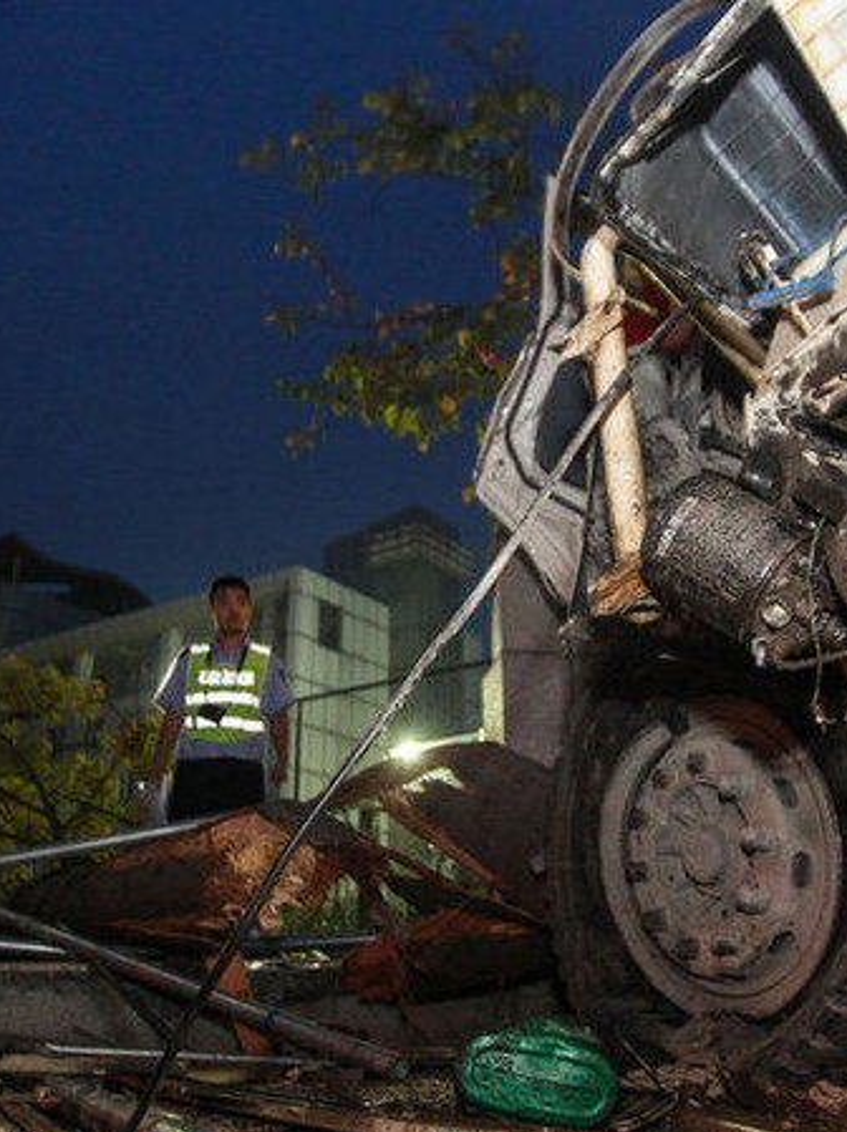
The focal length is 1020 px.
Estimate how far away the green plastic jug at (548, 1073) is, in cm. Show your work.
Edge pixels: (456, 1065), (620, 1077)
Real span ≈ 36.6 cm
Apparent span = √((620 − 456)² + (1077 − 1065)²) = 164 px
Distance = focal length × real span ÷ apparent span = 1020 × 36.6 ÷ 164 = 227.6 cm
